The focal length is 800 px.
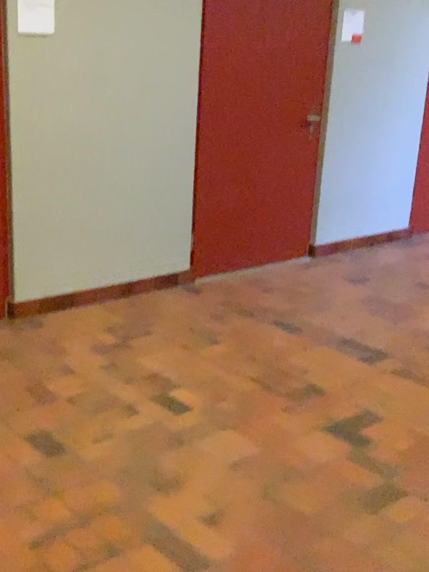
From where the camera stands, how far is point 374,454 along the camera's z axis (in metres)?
3.17

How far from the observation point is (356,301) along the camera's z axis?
15.6ft

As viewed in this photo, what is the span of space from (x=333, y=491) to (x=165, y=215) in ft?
7.96

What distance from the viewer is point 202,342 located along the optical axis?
13.4ft

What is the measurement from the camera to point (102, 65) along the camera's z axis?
4.31 metres

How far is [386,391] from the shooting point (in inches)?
146

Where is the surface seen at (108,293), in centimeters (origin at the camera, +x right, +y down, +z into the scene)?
(-62, 5, 470)

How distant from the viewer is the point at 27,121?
4101mm

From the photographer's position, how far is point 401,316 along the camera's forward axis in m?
4.51

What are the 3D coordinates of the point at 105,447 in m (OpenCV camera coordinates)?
(-0.41, 0.61, 3.02)

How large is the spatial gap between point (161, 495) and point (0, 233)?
201cm

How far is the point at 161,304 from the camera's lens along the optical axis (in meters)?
4.57

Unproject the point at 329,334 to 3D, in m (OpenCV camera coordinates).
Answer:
(0.60, 0.26, 4.25)

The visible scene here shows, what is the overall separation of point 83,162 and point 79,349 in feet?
3.60

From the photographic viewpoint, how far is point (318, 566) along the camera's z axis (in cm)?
244

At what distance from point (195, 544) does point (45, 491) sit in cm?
57
